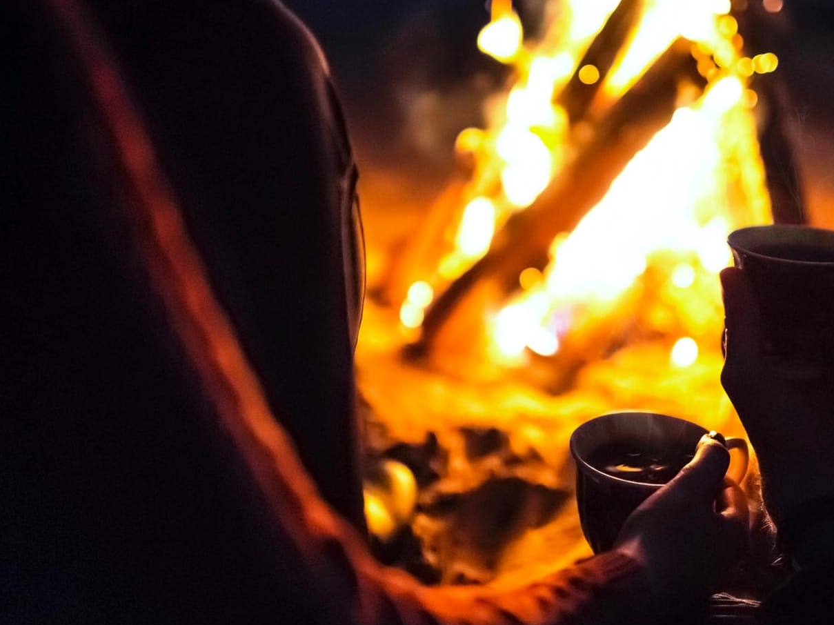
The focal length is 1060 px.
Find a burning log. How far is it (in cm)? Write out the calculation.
Location: (566, 192)
Edges: (414, 354), (691, 57)
Size in the image = √((691 - 414)² + (354 - 57)²) = 406 px
Actual size ≈ 54.0 cm
Distance from the camera = focal length · actual size / size in the image = 1060 · 54.0 / 406 = 141.0 cm
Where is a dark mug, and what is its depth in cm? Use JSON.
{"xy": [812, 285], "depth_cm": 67.3}
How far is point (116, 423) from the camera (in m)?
0.49
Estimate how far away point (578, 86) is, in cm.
139.9
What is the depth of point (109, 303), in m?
0.49
